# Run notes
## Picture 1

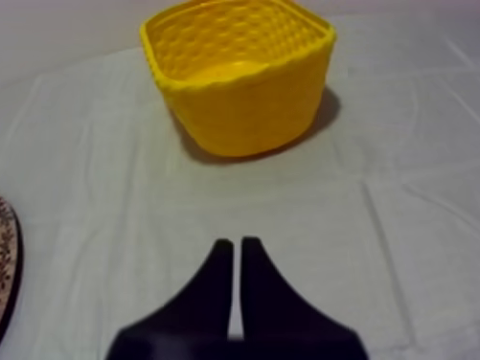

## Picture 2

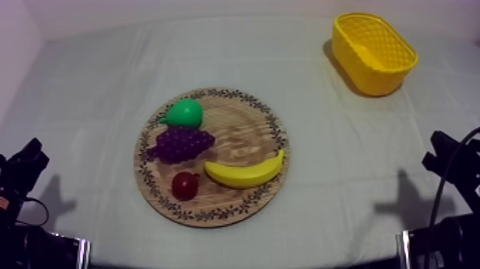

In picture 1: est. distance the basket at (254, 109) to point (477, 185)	23 cm
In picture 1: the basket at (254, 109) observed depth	32 cm
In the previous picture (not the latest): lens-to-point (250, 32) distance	46 cm
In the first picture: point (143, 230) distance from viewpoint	33 cm
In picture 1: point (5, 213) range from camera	36 cm
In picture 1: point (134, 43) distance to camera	59 cm
